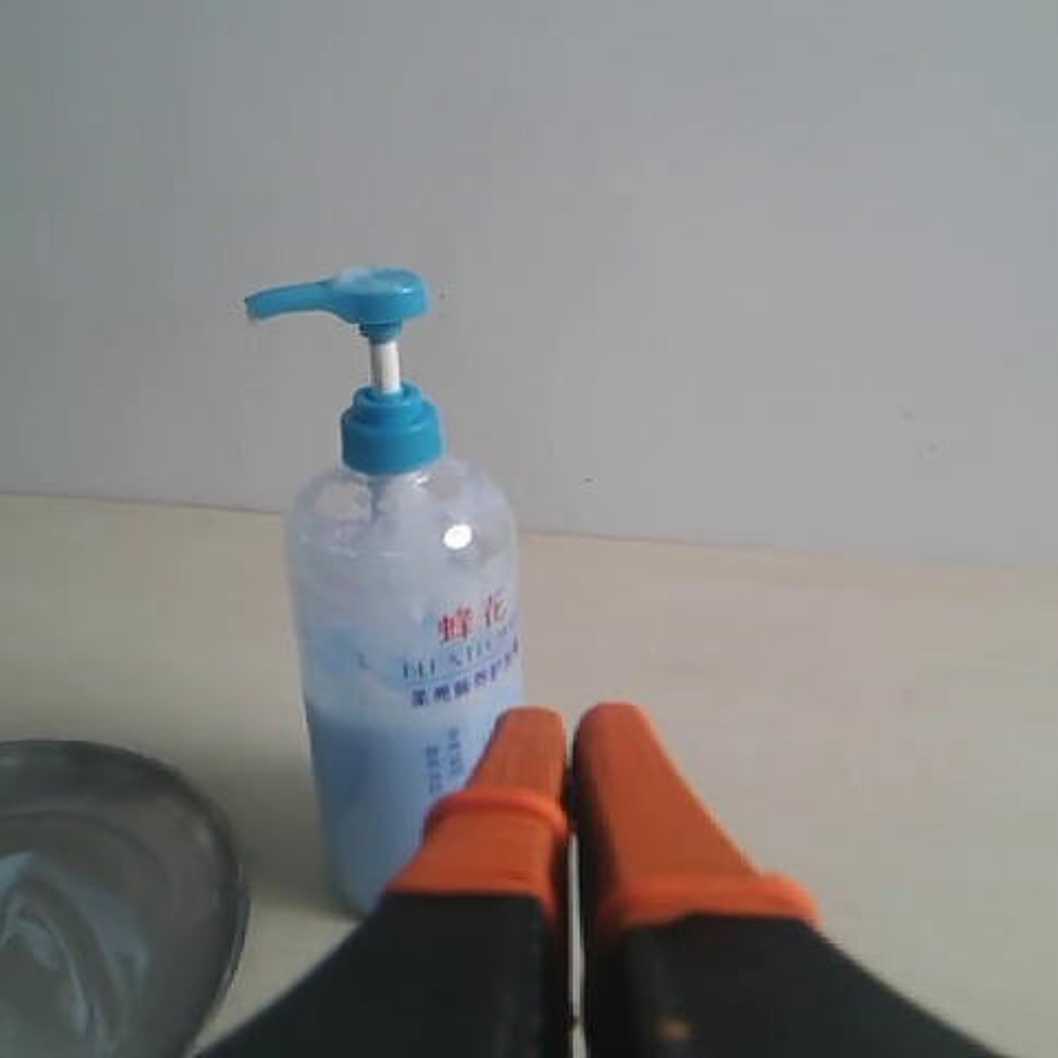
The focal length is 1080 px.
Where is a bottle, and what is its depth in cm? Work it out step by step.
Position in the image: (402, 538)
Endpoints: (293, 600), (515, 568)
Size in the image = √((515 - 293)² + (600 - 568)²) = 224 px
True size ≈ 8.0 cm
Depth = focal length · true size / size in the image = 1080 · 8.0 / 224 = 38.6 cm
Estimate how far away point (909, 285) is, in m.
0.60
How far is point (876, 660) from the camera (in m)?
0.59
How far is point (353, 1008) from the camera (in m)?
0.07
